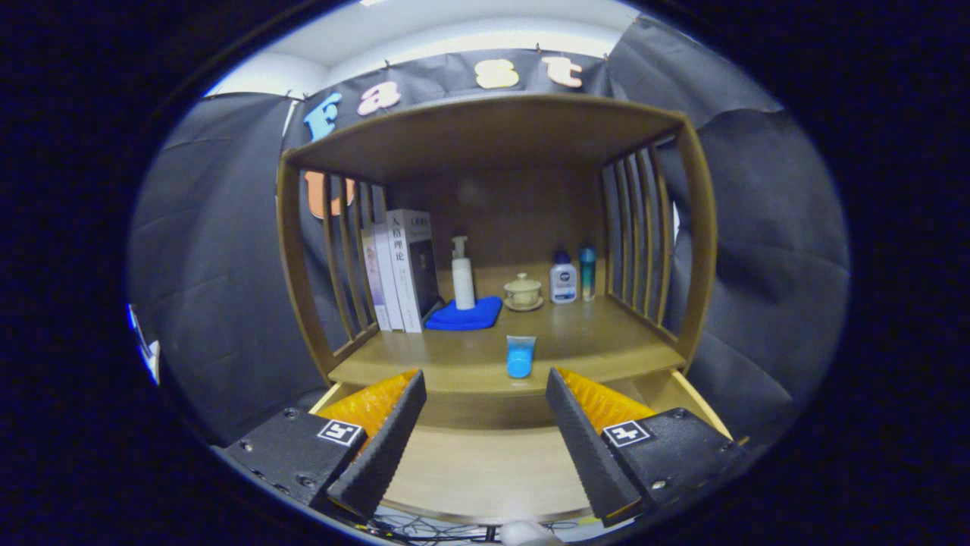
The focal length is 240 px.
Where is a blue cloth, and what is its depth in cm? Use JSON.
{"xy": [449, 319], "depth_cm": 47.2}
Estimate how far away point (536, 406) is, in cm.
35.4
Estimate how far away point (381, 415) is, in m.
0.083
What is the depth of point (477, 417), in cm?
33.7
